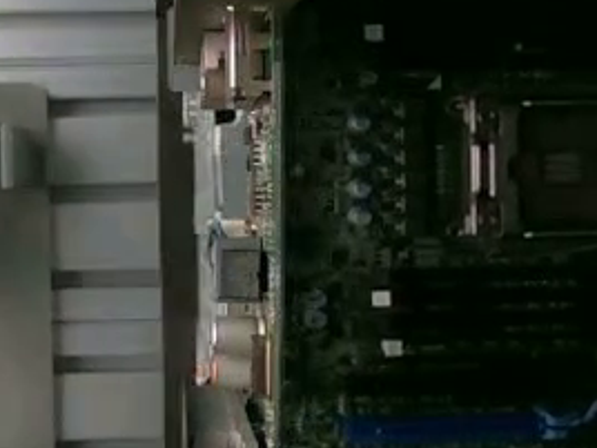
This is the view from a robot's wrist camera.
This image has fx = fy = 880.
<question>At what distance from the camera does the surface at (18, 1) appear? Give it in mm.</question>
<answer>It's 398 mm away.</answer>
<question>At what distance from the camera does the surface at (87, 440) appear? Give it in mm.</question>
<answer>It's 401 mm away.</answer>
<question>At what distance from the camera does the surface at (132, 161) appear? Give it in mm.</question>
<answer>It's 405 mm away.</answer>
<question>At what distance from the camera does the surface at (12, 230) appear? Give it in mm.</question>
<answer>It's 392 mm away.</answer>
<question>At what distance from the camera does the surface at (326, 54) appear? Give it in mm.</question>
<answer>It's 399 mm away.</answer>
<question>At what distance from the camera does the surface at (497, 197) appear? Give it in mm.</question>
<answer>It's 405 mm away.</answer>
